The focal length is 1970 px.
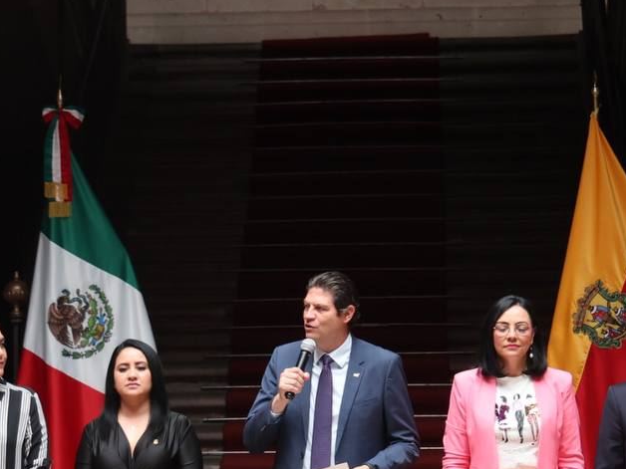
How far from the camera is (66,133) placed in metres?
9.29

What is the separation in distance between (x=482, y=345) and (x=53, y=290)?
3327 mm

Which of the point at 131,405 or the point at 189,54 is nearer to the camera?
the point at 131,405

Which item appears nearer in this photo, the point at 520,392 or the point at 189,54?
the point at 520,392

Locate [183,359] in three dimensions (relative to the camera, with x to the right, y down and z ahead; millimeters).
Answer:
(-722, 703, 11027)

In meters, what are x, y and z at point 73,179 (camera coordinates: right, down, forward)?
(-1.12, -0.25, 9.26)

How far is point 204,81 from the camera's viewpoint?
14863mm

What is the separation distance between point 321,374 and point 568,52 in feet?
29.0

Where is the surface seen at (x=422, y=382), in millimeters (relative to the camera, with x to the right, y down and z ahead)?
(594, 808, 10681)

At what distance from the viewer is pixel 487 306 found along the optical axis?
1153 cm

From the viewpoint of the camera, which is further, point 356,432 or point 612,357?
point 612,357

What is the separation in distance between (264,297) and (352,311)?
17.7ft

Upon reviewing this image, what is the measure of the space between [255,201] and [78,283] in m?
3.77

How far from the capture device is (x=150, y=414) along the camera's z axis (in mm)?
6529

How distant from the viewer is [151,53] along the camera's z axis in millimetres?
15454

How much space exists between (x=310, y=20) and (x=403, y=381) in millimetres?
9883

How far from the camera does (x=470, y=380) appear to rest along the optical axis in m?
6.30

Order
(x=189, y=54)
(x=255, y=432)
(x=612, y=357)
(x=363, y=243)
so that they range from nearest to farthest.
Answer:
(x=255, y=432) → (x=612, y=357) → (x=363, y=243) → (x=189, y=54)

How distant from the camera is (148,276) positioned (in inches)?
473

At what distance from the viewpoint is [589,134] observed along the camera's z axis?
29.5 feet

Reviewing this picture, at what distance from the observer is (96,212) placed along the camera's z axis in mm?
9238

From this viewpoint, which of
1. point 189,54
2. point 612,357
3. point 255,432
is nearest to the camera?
point 255,432

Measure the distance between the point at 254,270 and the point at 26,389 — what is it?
558 centimetres
